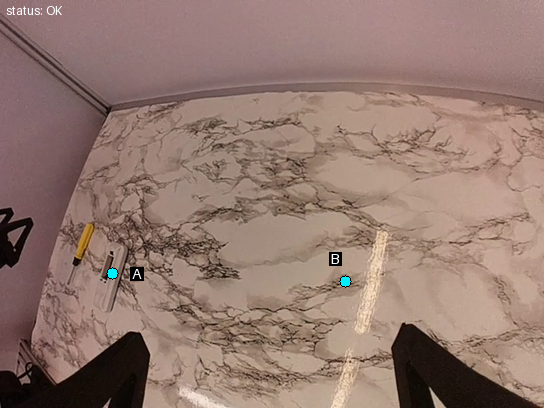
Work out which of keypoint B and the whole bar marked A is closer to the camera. Keypoint B.
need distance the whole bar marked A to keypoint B 16 in.
